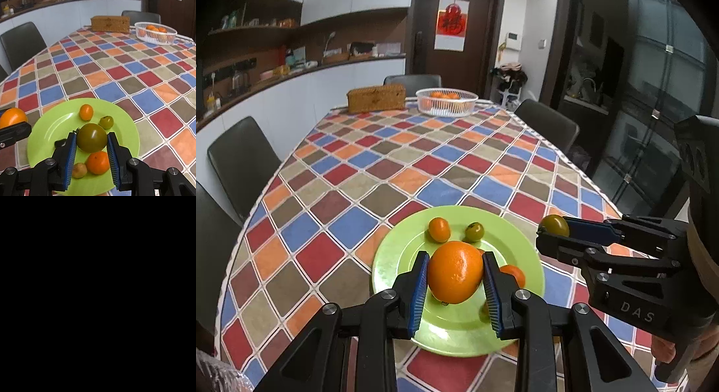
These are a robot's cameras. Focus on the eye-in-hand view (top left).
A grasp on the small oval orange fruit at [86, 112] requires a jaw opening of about 30 mm.
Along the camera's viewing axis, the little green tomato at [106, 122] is 263 mm out.
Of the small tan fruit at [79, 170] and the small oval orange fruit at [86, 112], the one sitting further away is the small oval orange fruit.
